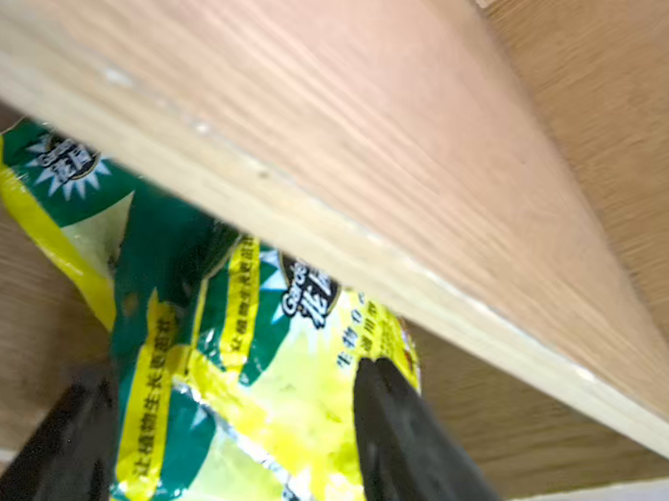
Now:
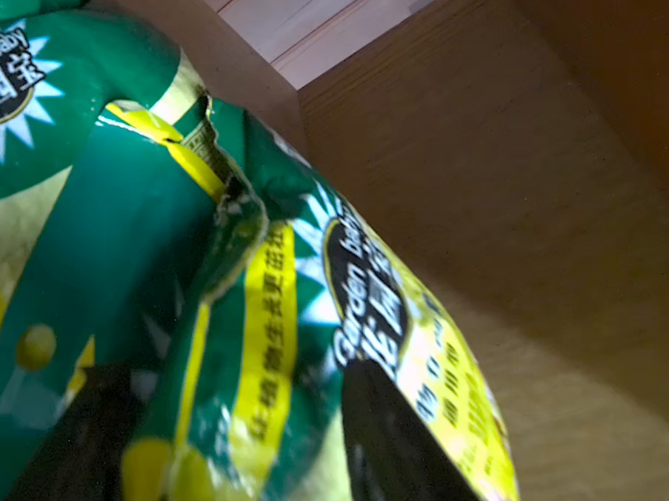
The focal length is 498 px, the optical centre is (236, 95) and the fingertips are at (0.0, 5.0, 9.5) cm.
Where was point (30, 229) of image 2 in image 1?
[101, 236]
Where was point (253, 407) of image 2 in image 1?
[233, 333]
